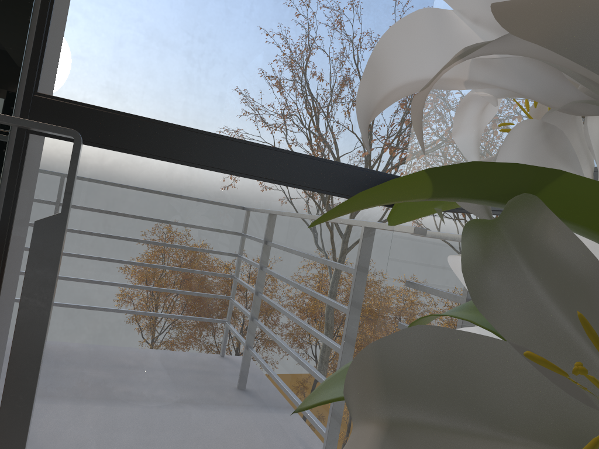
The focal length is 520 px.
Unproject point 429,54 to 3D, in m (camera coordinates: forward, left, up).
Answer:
(0.28, -0.07, 0.09)

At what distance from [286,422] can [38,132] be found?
5779 mm

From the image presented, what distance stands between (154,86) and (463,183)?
12.0ft

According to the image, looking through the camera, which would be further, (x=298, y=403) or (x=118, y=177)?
(x=298, y=403)

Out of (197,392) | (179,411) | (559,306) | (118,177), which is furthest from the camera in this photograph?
(197,392)

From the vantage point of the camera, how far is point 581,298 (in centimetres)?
19

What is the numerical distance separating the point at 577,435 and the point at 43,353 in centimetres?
93

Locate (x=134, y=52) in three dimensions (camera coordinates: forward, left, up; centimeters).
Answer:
(353, 112, 114)

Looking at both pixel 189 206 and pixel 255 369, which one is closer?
pixel 189 206

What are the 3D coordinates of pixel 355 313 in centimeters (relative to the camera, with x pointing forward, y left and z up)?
(640, -70, -116)

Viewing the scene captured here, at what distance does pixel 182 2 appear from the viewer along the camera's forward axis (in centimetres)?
361

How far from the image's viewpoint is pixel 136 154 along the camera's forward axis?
1234 mm

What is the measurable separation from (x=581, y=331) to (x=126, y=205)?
3.56 metres

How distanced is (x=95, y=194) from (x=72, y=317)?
0.79m

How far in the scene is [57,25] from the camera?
542cm

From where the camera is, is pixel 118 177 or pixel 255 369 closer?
pixel 118 177

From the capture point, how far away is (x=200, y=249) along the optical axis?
24.1 ft

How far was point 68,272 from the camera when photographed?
3.39 m

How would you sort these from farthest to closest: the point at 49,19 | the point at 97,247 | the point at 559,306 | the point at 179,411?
1. the point at 179,411
2. the point at 97,247
3. the point at 49,19
4. the point at 559,306

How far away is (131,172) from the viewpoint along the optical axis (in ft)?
11.8

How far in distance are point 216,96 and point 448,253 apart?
2.03 meters

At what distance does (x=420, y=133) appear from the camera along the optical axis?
0.25m

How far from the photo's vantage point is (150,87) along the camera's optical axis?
11.7 feet
